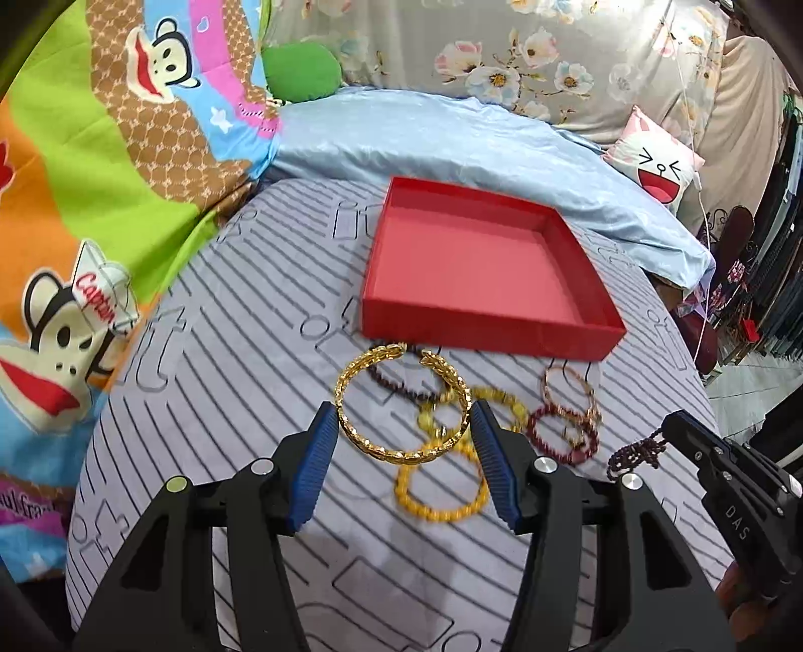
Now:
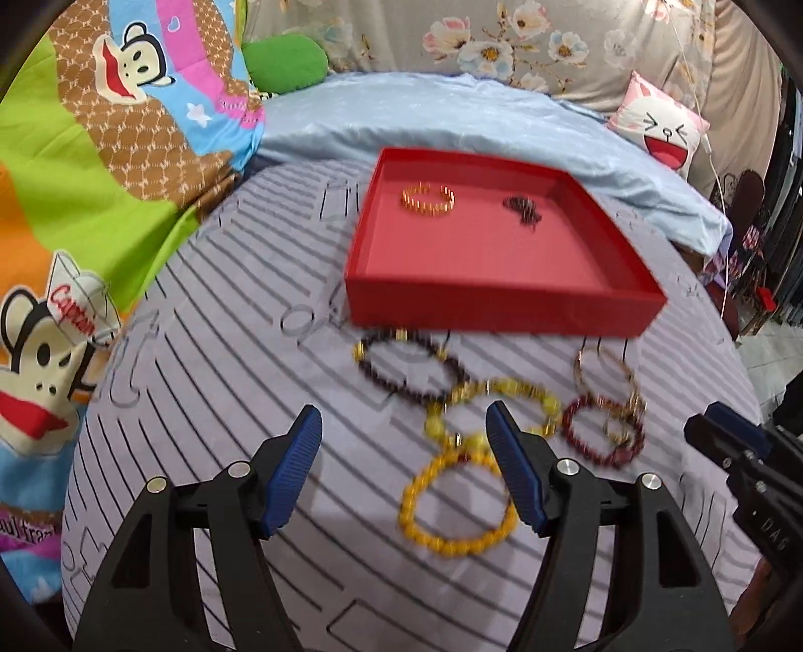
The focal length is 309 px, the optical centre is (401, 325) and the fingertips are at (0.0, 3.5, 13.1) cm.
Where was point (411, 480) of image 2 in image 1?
[405, 461]
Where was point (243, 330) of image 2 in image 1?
[266, 331]
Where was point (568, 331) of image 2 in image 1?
[539, 353]
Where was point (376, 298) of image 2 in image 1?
[384, 316]
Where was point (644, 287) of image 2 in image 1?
[609, 319]
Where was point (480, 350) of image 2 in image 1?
[464, 363]
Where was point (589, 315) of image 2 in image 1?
[558, 341]
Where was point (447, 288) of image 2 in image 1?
[442, 313]
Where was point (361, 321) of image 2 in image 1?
[370, 334]
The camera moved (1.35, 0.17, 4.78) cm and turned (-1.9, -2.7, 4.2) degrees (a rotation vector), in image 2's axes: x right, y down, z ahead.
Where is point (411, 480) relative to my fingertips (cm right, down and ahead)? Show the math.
Match in image 1: (405, 461)
Lens distortion: too large to triangulate
Depth ≈ 15.3 cm
Right of the camera ≈ 0.5 cm
Down from the camera ≈ 8.4 cm
Offset = (right, down, depth) − fingertips = (0.5, 8.4, 15.3) − (0.0, 3.5, 13.1) = (0.5, 4.9, 2.2) cm
Between the fingers? no
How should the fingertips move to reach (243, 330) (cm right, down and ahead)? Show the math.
Match in image 1: (266, 331)
Lens distortion: too large to triangulate
Depth ≈ 21.1 cm
Right of the camera ≈ -12.0 cm
Down from the camera ≈ 0.3 cm
Offset = (right, down, depth) − fingertips = (-12.0, 0.3, 21.1) − (0.0, 3.5, 13.1) = (-12.0, -3.2, 8.0) cm
Between the fingers? no
